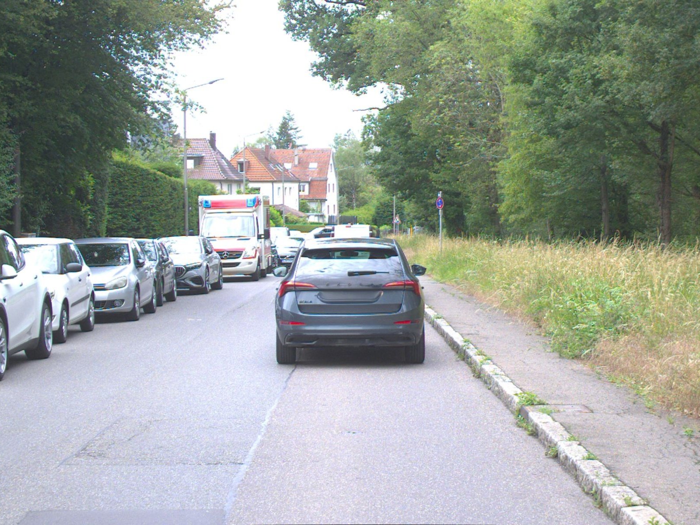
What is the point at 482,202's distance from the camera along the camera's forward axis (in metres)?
77.0

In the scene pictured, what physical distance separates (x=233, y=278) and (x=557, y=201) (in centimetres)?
1329

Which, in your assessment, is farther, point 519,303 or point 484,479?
point 519,303

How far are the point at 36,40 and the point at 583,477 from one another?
20.2m

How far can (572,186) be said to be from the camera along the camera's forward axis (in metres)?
47.3

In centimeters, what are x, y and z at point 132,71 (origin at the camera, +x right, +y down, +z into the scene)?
(-466, -408, 3218)

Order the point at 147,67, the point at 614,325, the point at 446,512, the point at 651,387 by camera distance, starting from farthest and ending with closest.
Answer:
the point at 147,67
the point at 614,325
the point at 651,387
the point at 446,512

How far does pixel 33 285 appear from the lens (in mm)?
17067

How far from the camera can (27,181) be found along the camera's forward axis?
31937 mm

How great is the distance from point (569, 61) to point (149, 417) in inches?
830

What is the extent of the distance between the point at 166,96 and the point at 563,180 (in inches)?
525

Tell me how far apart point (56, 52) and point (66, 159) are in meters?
6.42

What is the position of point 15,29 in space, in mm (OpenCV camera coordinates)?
(-6165, -4264, 27637)

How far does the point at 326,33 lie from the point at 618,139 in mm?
46721

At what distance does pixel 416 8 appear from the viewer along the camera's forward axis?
65.8 metres

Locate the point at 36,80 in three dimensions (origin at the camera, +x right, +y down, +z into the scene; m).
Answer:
(-5.84, -3.37, 28.02)

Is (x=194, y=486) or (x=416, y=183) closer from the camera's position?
(x=194, y=486)

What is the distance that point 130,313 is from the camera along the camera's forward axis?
25941 mm

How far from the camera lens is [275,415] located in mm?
12568

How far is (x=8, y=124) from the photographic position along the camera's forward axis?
2895 centimetres

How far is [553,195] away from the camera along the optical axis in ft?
159

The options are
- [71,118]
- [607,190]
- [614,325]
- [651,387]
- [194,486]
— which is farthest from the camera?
[607,190]

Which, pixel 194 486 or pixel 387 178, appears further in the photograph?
pixel 387 178
